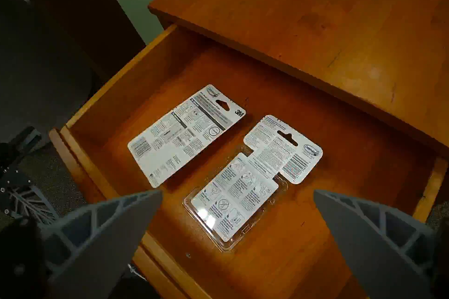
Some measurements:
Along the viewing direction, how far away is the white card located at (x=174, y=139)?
Approximately 33.5 centimetres
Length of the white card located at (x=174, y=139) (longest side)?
Approximately 17.1 centimetres
